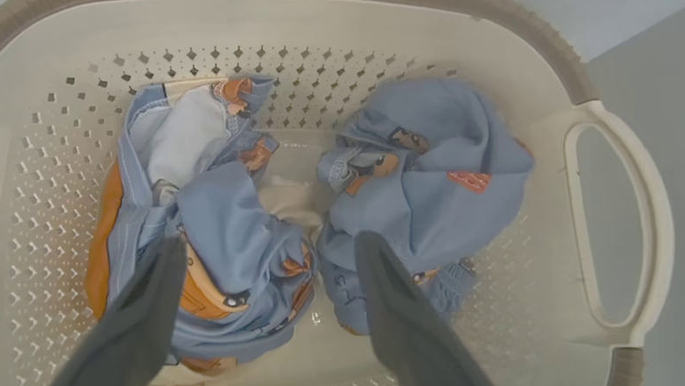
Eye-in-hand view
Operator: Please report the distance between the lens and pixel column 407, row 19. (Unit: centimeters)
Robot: roughly 20.9 cm
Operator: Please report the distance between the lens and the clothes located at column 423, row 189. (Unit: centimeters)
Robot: roughly 21.0 cm
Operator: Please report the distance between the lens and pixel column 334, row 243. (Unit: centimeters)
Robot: roughly 24.4 cm
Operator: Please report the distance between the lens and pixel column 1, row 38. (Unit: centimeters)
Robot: roughly 14.6 cm
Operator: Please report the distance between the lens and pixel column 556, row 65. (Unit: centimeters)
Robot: roughly 21.1 cm
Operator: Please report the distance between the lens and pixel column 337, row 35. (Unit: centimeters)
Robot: roughly 21.5 cm
